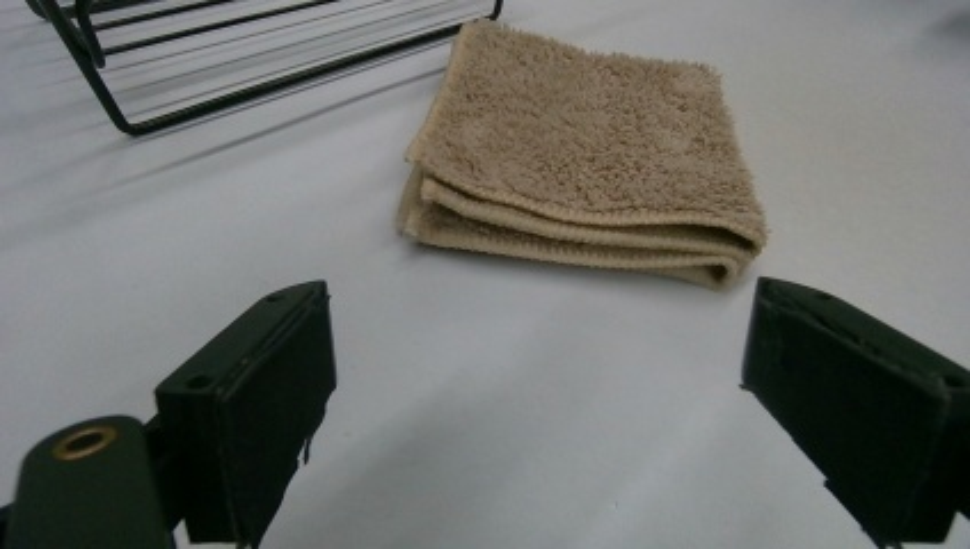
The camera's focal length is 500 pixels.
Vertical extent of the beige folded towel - 22 millimetres
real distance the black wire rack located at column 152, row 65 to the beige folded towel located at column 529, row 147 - 178 millimetres
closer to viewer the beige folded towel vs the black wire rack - the beige folded towel
